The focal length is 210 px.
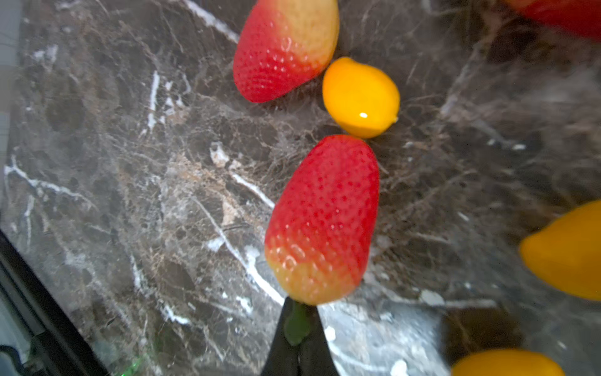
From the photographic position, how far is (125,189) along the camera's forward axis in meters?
0.176

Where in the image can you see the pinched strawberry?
(325, 221)

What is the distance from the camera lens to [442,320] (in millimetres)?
97

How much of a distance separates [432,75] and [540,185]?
0.192 ft

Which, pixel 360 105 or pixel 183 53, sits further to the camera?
pixel 183 53

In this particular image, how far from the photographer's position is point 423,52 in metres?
0.094

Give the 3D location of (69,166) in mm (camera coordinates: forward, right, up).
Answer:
(206, -227, 18)

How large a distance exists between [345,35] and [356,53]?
0.011m

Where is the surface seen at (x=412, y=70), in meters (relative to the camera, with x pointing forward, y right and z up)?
(0.096, 0.051, 0.049)

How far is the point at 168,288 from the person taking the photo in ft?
0.539

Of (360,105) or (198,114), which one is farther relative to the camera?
(198,114)

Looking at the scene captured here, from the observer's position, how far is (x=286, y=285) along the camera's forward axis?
0.071 meters

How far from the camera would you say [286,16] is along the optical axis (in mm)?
85

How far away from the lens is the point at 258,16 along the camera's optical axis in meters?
0.091

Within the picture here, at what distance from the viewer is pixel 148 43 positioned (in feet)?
0.512

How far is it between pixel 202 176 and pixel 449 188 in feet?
0.470

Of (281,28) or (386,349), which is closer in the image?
(281,28)

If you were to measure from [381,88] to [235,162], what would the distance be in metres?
0.092
